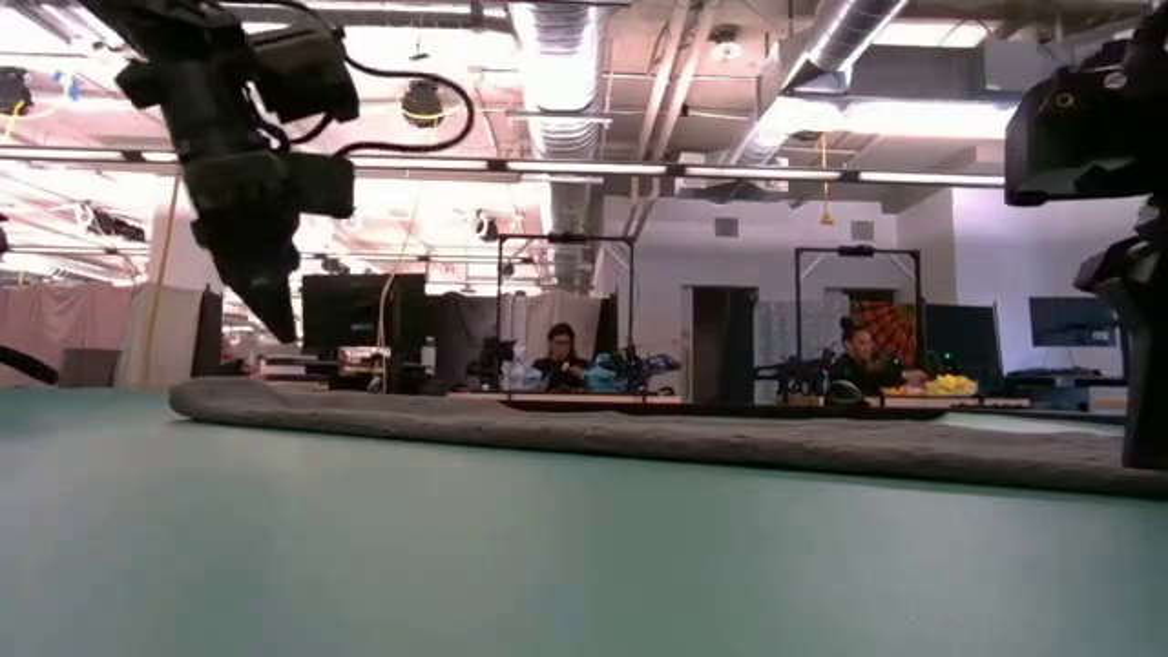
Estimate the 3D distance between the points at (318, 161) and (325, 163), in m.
0.005
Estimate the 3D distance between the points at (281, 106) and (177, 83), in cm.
6.5
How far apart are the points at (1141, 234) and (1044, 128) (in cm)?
9.2
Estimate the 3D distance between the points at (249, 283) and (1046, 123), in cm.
43.5
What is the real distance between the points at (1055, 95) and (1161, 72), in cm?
2.4
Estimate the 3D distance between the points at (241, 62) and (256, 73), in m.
0.013
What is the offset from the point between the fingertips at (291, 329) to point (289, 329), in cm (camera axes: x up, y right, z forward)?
0.0, -0.8, 1.4
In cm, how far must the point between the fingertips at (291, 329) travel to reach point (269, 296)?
3.3
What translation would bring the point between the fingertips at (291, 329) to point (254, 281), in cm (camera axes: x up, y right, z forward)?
3.2, -1.1, -2.9
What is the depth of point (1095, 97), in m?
0.180
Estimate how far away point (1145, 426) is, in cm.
21.1
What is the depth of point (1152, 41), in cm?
17.4
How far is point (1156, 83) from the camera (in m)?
0.173
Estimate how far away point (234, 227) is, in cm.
38.7
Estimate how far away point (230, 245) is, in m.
0.397
